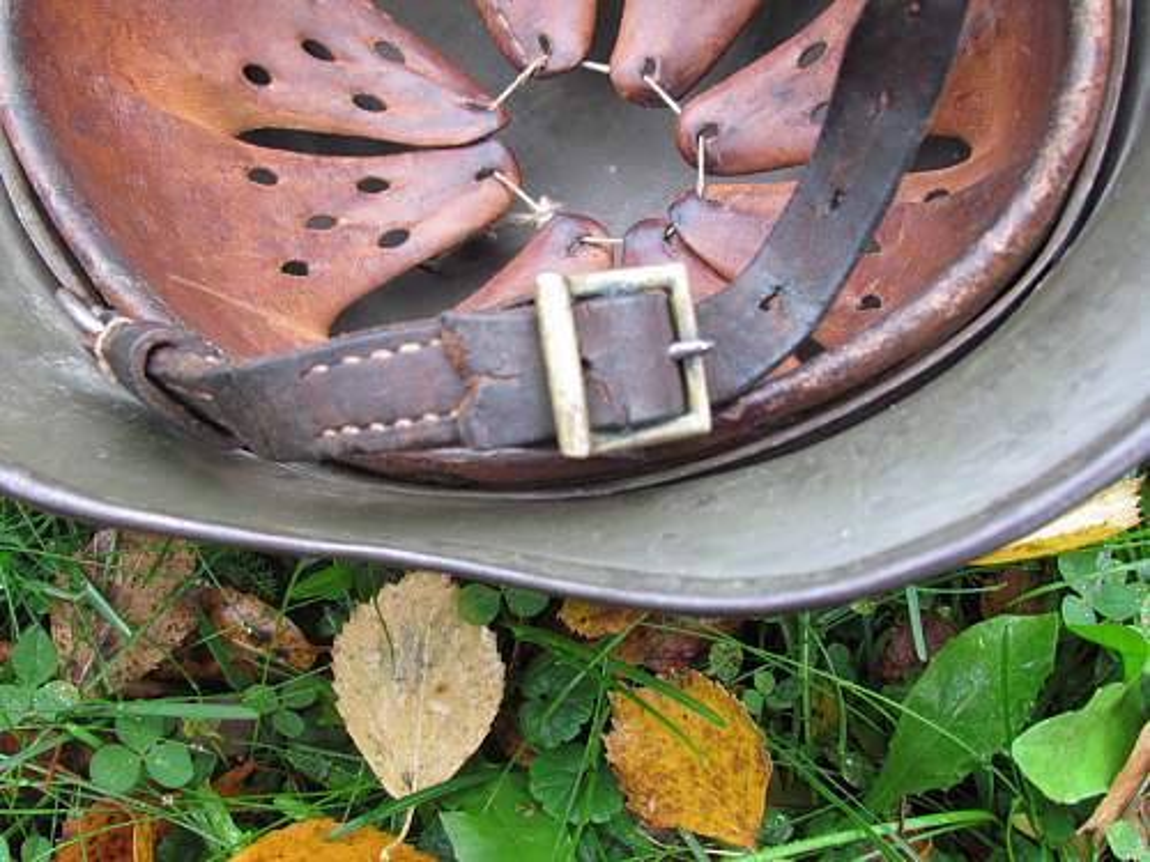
Operator: So how far away from us is the fallen dry leaf at pixel [417, 683] in this picture?
A: 33.3cm B: 47.3cm
Robot: B
Operator: Looking at this photo, is the brass buckle farther from the camera than the surface at [449, 40]?
A: No B: Yes
Robot: A
Operator: What's the z-distance of the surface at [845, 483] from the camera?
A: 22.2cm B: 13.0cm C: 38.1cm D: 7.6cm
Robot: C
Operator: Depth to the surface at [916, 536], please.
A: 23.6cm B: 36.1cm
Robot: B
Operator: What's the depth of the surface at [1008, 364] in this frame?
A: 18.3cm B: 26.5cm C: 38.5cm D: 55.8cm
Robot: C
Operator: Checking: how far is the brass buckle at pixel [571, 364] from the fallen dry leaf at pixel [417, 683]?
A: 12.4cm B: 7.5cm C: 4.5cm D: 20.6cm
Robot: A
